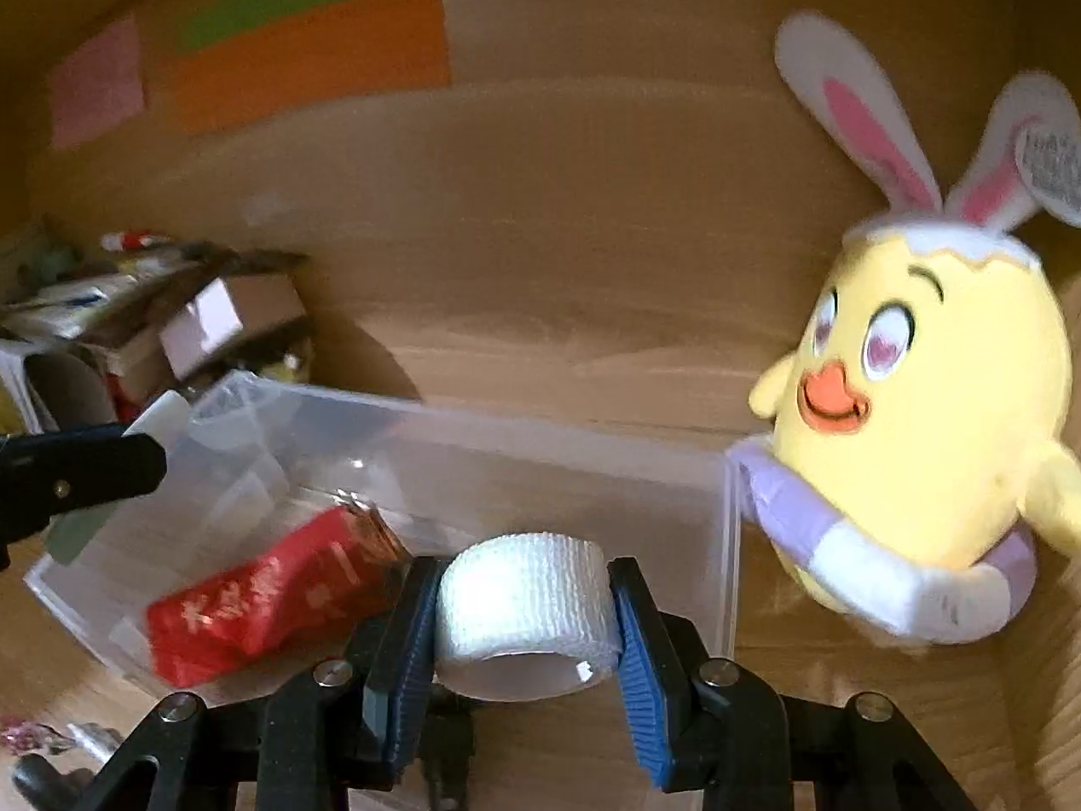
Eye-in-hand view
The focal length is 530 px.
A gripper closing on the white tape roll located at <527, 626> needs an opening of about 4 cm.
The depth of the white tape roll located at <527, 626> is 9 cm.
